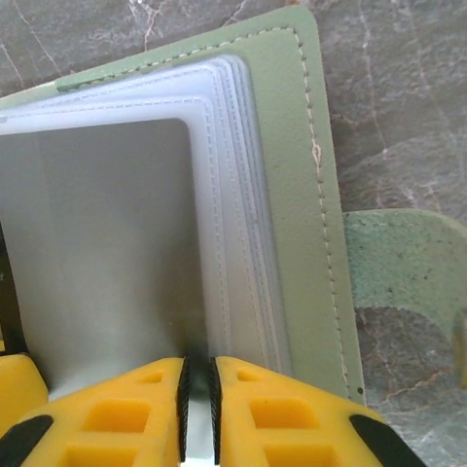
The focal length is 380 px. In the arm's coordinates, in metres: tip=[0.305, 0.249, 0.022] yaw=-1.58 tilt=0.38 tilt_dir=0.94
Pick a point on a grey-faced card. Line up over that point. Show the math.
Grey-faced card: at (98, 263)
Going straight down, the gripper lands at: (201, 371)
Offset right in the image ≈ -0.026 m
Offset up in the image ≈ 0.026 m
Image right, in the arm's axes = (cos(yaw), sin(yaw)) = (cos(-1.58), sin(-1.58)) = (-0.009, -1.000)
Image up, in the arm's axes = (-sin(yaw), cos(yaw)) = (1.000, -0.009)
Move = offset right × image right + offset up × image up = -0.026 × (-0.009, -1.000) + 0.026 × (1.000, -0.009) = (0.026, 0.026) m
New position = tip + move = (0.305, 0.249) + (0.026, 0.026) = (0.331, 0.275) m
Distance to move = √(0.026² + 0.026²) = 0.037 m
Lined up to begin with (within 0.02 m)? 0.037 ≥ 0.02, so no
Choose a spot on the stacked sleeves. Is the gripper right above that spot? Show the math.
Stacked sleeves: at (239, 195)
Going straight down, the gripper lands at: (201, 371)
Offset right in the image ≈ 0.008 m
Offset up in the image ≈ 0.044 m
Image right, in the arm's axes = (cos(yaw), sin(yaw)) = (cos(-1.58), sin(-1.58)) = (-0.009, -1.000)
Image up, in the arm's axes = (-sin(yaw), cos(yaw)) = (1.000, -0.009)
Move = offset right × image right + offset up × image up = 0.008 × (-0.009, -1.000) + 0.044 × (1.000, -0.009) = (0.044, -0.008) m
New position = tip + move = (0.305, 0.249) + (0.044, -0.008) = (0.349, 0.241) m
Distance to move = √(0.044² + (-0.008)²) = 0.045 m
Lined up (within 0.02 m)? 0.045 ≥ 0.02, so no
